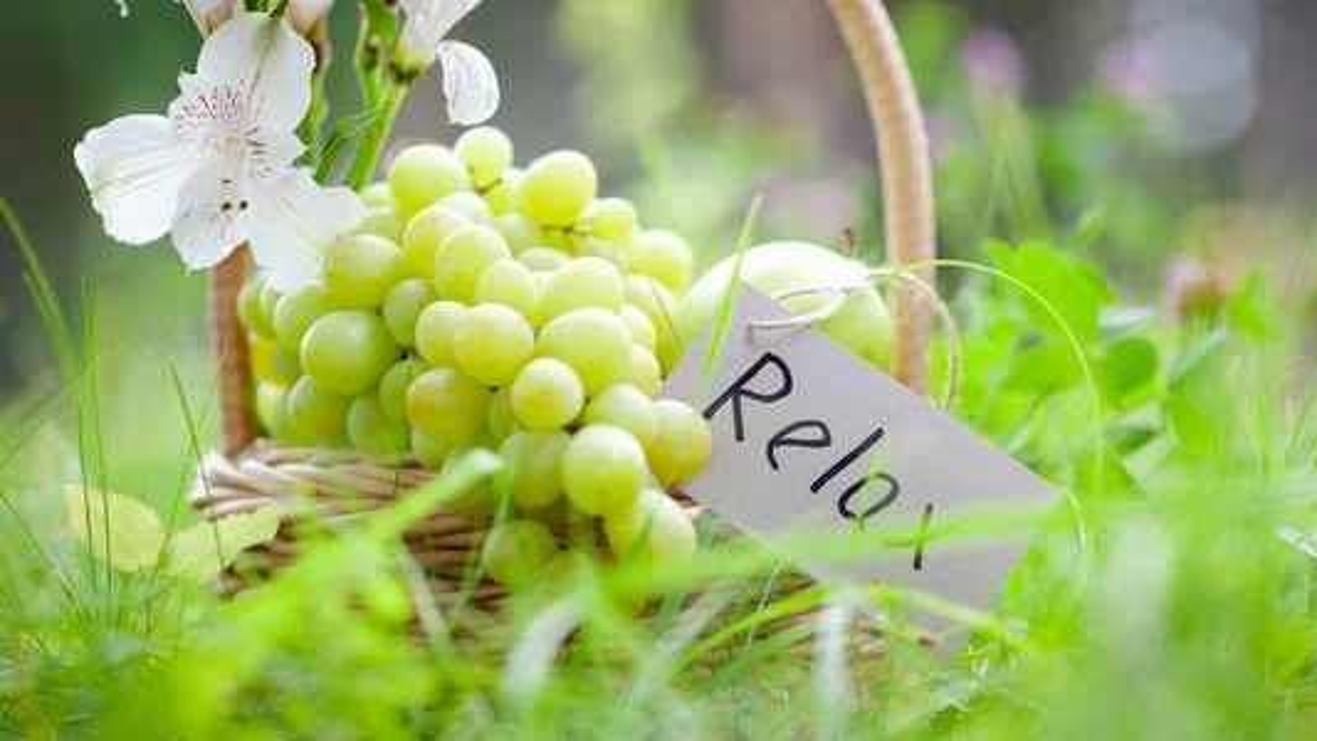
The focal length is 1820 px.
[request] quick q: the paper tag at <848, 463> under 0.92 m from the cam?
[1] No
[2] Yes
[reply] [2] Yes
[request] Find the real distance, not the image one, between the bunch of green grapes at <495, 351> and the green grape at <349, 351>.
[1] 0.103 m
[2] 0.051 m
[reply] [2] 0.051 m
[request] Do you think the bunch of green grapes at <495, 351> or the green apple at <789, 277> is closer to the camera?
[1] the bunch of green grapes
[2] the green apple
[reply] [1] the bunch of green grapes
[request] What's the distance from my viewpoint to the white flower at <223, 161>?
[1] 0.455 m
[2] 0.742 m
[reply] [1] 0.455 m
[request] Length of the straight line joining the twine string on tag at <866, 287> and the paper tag at <848, 463>?
[1] 0.030 m
[2] 0.053 m
[reply] [2] 0.053 m
